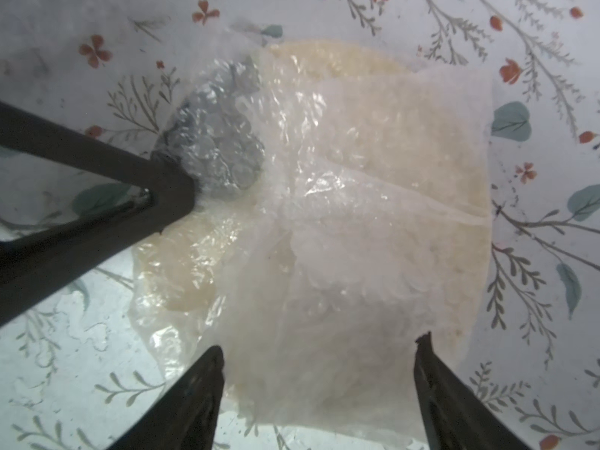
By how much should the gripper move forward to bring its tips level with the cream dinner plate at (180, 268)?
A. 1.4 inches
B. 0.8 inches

A. 1.4 inches

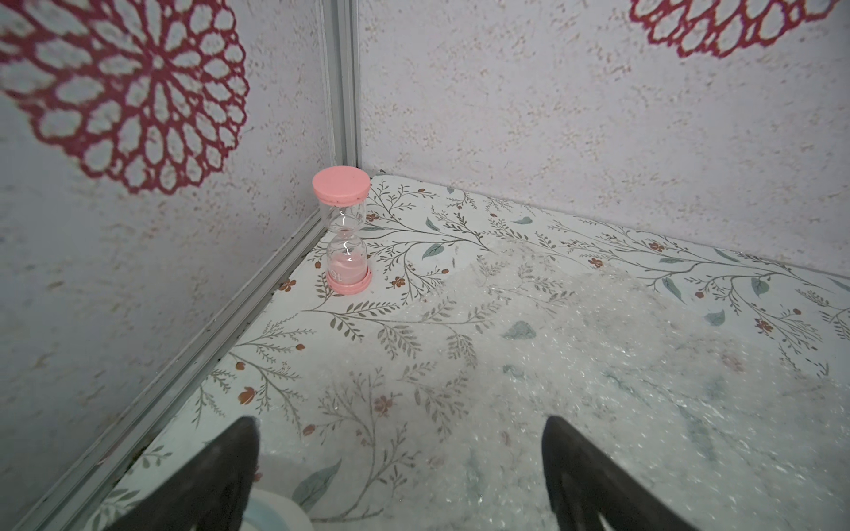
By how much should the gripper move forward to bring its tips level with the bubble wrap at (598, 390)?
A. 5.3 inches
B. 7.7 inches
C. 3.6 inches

C. 3.6 inches

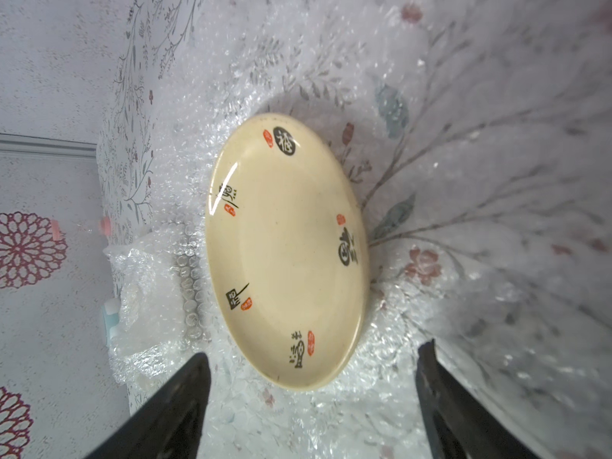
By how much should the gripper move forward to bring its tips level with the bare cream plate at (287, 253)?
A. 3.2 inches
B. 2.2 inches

A. 3.2 inches

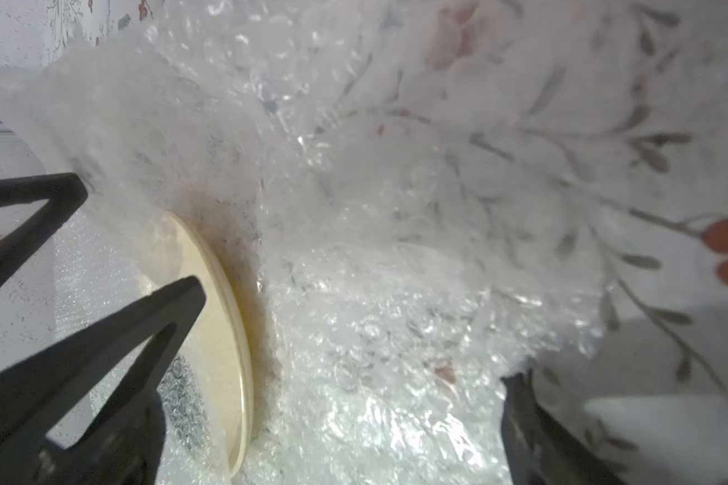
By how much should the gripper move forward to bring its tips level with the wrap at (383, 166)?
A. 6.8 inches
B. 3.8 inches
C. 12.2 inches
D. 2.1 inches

D. 2.1 inches

